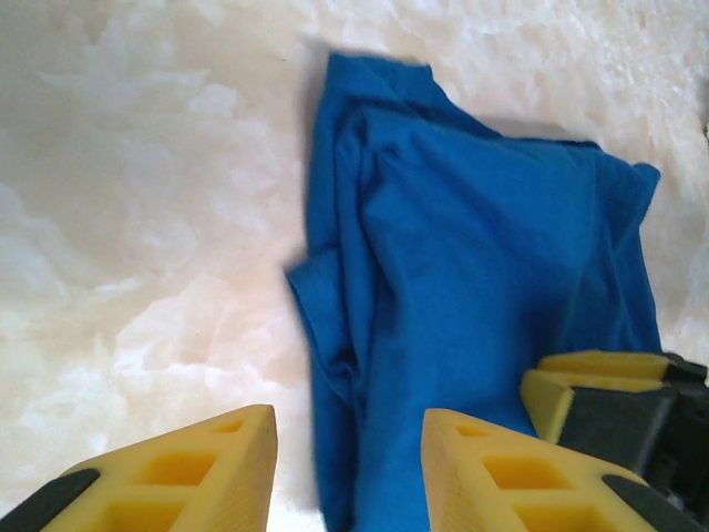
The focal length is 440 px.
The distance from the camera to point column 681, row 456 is 0.175 m.
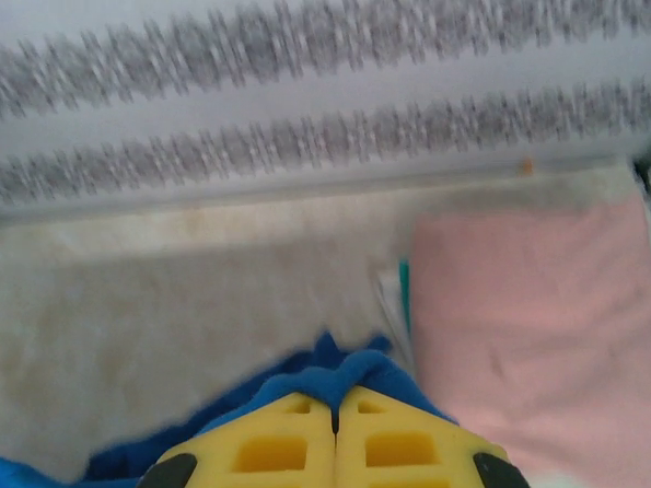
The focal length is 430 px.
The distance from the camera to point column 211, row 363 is 0.464 m.
